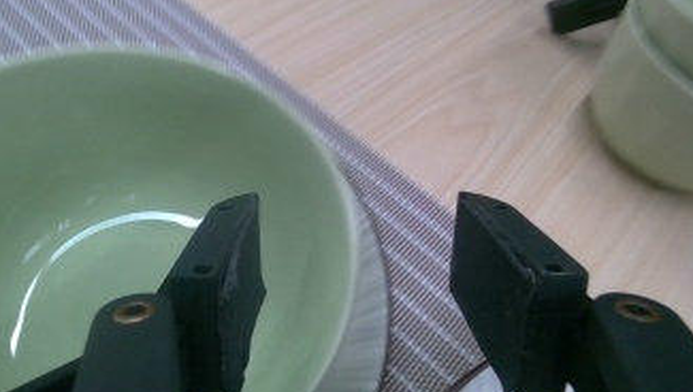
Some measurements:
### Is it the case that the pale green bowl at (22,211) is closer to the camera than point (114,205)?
Yes

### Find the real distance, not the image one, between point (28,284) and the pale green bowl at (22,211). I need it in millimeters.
24

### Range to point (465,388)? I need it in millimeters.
135

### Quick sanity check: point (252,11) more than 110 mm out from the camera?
Yes

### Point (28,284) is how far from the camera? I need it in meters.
0.145

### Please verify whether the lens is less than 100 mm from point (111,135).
No

